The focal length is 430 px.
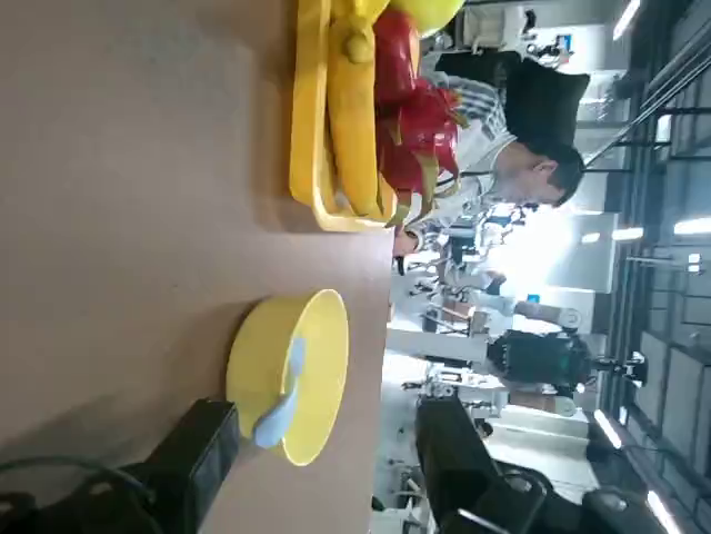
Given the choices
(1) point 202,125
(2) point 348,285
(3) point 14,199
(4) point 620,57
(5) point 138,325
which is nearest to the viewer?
(3) point 14,199

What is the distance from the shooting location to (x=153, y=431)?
8.38 inches

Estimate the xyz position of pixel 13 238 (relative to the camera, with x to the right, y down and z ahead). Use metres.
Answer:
(-0.115, -0.011, 0.142)

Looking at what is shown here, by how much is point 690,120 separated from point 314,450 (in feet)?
23.144

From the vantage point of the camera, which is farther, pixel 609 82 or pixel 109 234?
pixel 609 82

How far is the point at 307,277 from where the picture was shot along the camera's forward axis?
0.380 meters

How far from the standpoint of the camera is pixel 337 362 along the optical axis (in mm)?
348

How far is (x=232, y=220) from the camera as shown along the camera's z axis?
0.264m

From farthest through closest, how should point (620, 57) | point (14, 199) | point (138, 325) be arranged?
1. point (620, 57)
2. point (138, 325)
3. point (14, 199)

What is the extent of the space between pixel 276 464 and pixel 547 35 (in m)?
6.785

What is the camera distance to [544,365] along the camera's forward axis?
6.583 ft

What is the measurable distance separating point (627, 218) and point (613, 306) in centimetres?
124.3

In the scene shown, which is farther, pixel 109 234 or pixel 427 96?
pixel 427 96

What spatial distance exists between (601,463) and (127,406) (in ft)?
23.450

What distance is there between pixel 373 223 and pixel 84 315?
30.3 cm

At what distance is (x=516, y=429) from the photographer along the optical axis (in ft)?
21.069

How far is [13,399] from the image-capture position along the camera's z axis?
5.76 inches

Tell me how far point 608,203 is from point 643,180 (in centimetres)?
50.9

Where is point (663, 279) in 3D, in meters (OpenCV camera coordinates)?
(4.130, 0.111, 5.770)

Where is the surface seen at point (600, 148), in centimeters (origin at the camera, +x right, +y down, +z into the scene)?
(333.1, -169.7, 588.2)

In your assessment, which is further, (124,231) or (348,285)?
(348,285)

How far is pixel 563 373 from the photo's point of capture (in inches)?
77.91

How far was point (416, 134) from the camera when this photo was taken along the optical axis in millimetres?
415
